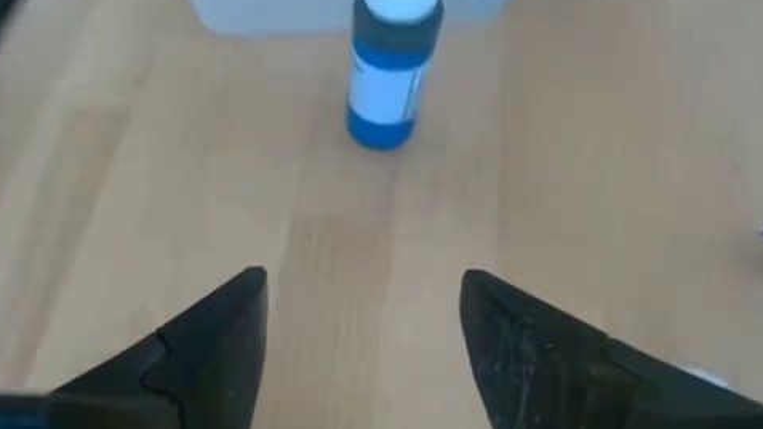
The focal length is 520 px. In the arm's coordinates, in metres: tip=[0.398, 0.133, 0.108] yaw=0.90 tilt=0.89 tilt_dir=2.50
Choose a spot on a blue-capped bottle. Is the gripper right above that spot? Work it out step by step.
Blue-capped bottle: at (399, 4)
Spot straight below the gripper: (352, 399)
Gap right in the picture ≈ 0.017 m
Gap up in the picture ≈ 0.117 m
Picture right, in the arm's axes = (cos(yaw), sin(yaw)) = (cos(0.90), sin(0.90)) = (0.622, 0.783)
Picture up, in the arm's axes = (-sin(yaw), cos(yaw)) = (-0.783, 0.622)
Move = gap right × picture right + gap up × picture up = 0.017 × (0.622, 0.783) + 0.117 × (-0.783, 0.622) = (-0.081, 0.086) m
New position = tip + move = (0.398, 0.133) + (-0.081, 0.086) = (0.317, 0.219) m
Distance to move = √((-0.081)² + 0.086²) = 0.118 m
Lined up (within 0.02 m)? 0.118 ≥ 0.02, so no
